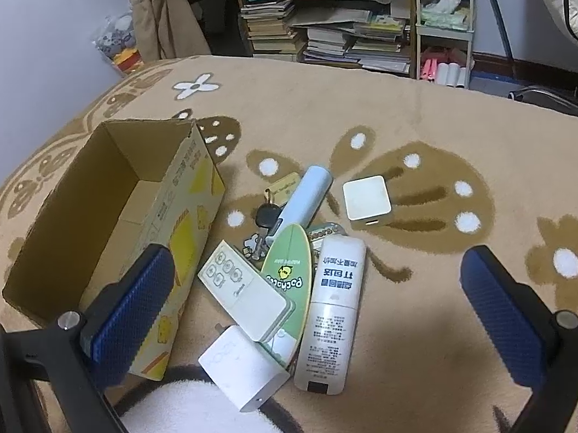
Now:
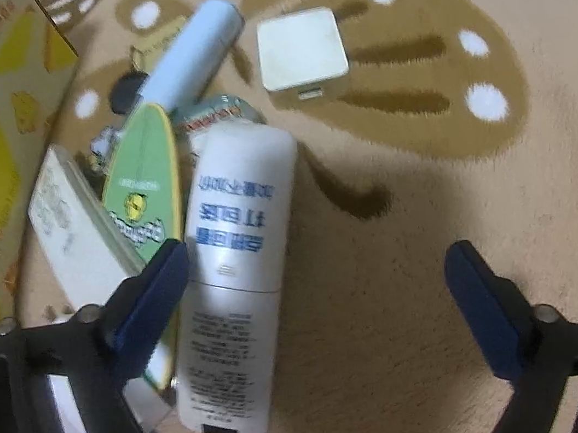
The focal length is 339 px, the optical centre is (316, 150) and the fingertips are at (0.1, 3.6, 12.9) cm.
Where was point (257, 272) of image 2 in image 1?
[348, 298]
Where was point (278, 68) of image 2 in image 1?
[356, 208]
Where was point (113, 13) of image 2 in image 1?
[244, 162]
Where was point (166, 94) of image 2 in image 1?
[297, 220]
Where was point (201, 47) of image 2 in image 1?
[313, 196]
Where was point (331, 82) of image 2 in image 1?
[383, 216]
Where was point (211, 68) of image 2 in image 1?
[317, 206]
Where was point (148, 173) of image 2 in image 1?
[293, 256]
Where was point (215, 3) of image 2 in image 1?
[317, 168]
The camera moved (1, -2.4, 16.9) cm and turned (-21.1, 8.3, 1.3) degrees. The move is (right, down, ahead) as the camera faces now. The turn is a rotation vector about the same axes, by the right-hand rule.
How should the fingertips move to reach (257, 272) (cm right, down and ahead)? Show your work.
In image 1: (348, 298)
Lens distortion: too large to triangulate
Estimated depth ≈ 11.7 cm
Right of the camera ≈ -2.2 cm
Down from the camera ≈ 4.5 cm
Offset = (right, down, depth) - fingertips = (-2.2, 4.5, 11.7) - (0.1, 3.6, 12.9) = (-2.3, 0.9, -1.2) cm
Between the fingers? maybe
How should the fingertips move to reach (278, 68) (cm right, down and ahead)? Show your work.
In image 1: (356, 208)
Lens distortion: small
Without the rotation = (356, 208) rotated by (21.1, -8.3, -1.3) degrees = (306, 81)
Parallax in x = 306 - 278 = 28 px
Pixels from centre = 306 - 316 = -10 px
Depth = (focal length · move right - pixels from centre · move ahead) / parallax = (339 · 1 - (-10) · 16.9) / 28 = (339 - (-169)) / 28 = 508 / 28 = 18.1 cm
Right of the camera = (x - centre x) · depth / focal length = (278 - 316) · 18.1 / 339 = -2.0 cm
Down from the camera = (y - centre y) · depth / focal length = (68 - 150) · 18.1 / 339 = -4.4 cm
Offset = (right, down, depth) - fingertips = (-2.0, -4.4, 18.1) - (0.1, 3.6, 12.9) = (-2.1, -8.0, 5.2) cm
Between the fingers? no
